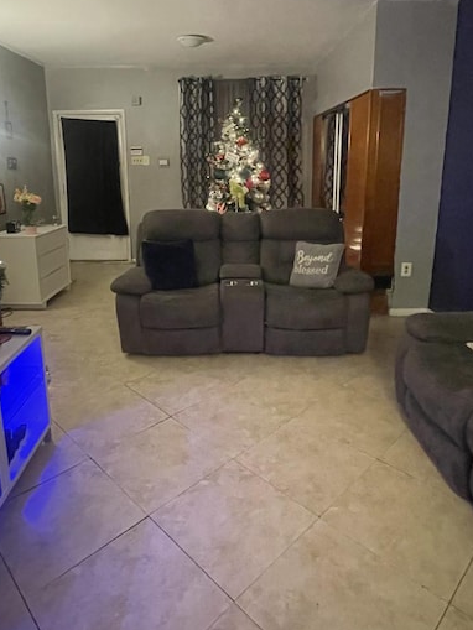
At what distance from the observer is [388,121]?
296 centimetres

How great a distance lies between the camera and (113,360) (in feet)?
9.11

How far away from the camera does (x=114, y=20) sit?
2934 mm

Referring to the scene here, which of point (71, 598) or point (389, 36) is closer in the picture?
point (71, 598)

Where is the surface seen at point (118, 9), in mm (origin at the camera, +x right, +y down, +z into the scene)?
(-911, -2356, 2703)

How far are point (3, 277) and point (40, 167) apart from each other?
2.09 m

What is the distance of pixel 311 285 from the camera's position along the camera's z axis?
2.94m

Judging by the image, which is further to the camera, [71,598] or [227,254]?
[227,254]

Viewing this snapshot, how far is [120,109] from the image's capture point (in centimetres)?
462

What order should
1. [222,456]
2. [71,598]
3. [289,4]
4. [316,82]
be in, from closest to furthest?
[71,598] → [222,456] → [289,4] → [316,82]

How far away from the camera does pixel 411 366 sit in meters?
1.96

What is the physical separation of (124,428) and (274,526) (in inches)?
35.0

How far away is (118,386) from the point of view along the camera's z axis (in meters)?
2.49

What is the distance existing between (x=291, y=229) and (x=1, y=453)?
239cm

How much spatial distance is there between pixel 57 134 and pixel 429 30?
13.6 ft

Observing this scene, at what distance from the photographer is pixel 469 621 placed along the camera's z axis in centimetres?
136

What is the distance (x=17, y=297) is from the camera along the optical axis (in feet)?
11.9

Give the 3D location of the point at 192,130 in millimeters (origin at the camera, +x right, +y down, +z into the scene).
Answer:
(-560, -2348, 4717)

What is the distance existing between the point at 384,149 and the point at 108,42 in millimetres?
2834

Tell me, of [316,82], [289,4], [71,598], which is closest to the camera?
[71,598]

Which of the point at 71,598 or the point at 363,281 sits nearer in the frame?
the point at 71,598

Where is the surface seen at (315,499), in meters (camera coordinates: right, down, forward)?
(0.31, 0.71, 1.76)

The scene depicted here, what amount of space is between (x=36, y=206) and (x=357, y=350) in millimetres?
3316
